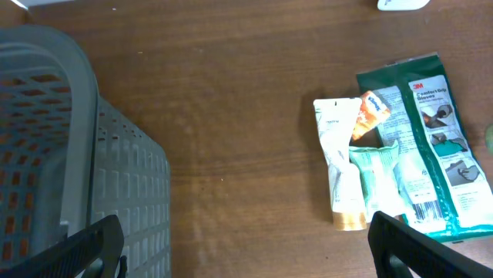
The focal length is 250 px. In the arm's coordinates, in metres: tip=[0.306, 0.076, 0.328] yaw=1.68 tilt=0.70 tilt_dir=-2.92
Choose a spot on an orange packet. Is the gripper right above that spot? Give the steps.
Orange packet: at (373, 115)
Where the gripper would land: (266, 206)
Error right in the image ≈ 0.179 m
Error up in the image ≈ 0.145 m
Image right, in the arm's axes = (cos(yaw), sin(yaw)) = (cos(1.68), sin(1.68)) = (-0.109, 0.994)
Image up, in the arm's axes = (-sin(yaw), cos(yaw)) = (-0.994, -0.109)
Move = error right × image right + error up × image up = 0.179 × (-0.109, 0.994) + 0.145 × (-0.994, -0.109) = (-0.164, 0.162) m
New position = tip + move = (0.306, 0.076) + (-0.164, 0.162) = (0.142, 0.238) m
Distance to move = √((-0.164)² + 0.162²) = 0.231 m
Lined up (within 0.02 m)? 0.231 ≥ 0.02, so no
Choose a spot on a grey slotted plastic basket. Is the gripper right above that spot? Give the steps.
Grey slotted plastic basket: at (85, 170)
Where the gripper would land: (266, 206)
Error right in the image ≈ -0.114 m
Error up in the image ≈ 0.029 m
Image right, in the arm's axes = (cos(yaw), sin(yaw)) = (cos(1.68), sin(1.68)) = (-0.109, 0.994)
Image up, in the arm's axes = (-sin(yaw), cos(yaw)) = (-0.994, -0.109)
Move = error right × image right + error up × image up = -0.114 × (-0.109, 0.994) + 0.029 × (-0.994, -0.109) = (-0.016, -0.116) m
New position = tip + move = (0.306, 0.076) + (-0.016, -0.116) = (0.290, -0.040) m
Distance to move = √((-0.016)² + (-0.116)²) = 0.117 m
Lined up (within 0.02 m)? 0.117 ≥ 0.02, so no
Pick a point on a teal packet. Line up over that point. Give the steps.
Teal packet: at (441, 177)
Where the gripper would land: (266, 206)
Error right in the image ≈ 0.275 m
Error up in the image ≈ 0.045 m
Image right, in the arm's axes = (cos(yaw), sin(yaw)) = (cos(1.68), sin(1.68)) = (-0.109, 0.994)
Image up, in the arm's axes = (-sin(yaw), cos(yaw)) = (-0.994, -0.109)
Move = error right × image right + error up × image up = 0.275 × (-0.109, 0.994) + 0.045 × (-0.994, -0.109) = (-0.075, 0.268) m
New position = tip + move = (0.306, 0.076) + (-0.075, 0.268) = (0.231, 0.344) m
Distance to move = √((-0.075)² + 0.268²) = 0.278 m
Lined up before the move (within 0.02 m)? 0.278 ≥ 0.02, so no
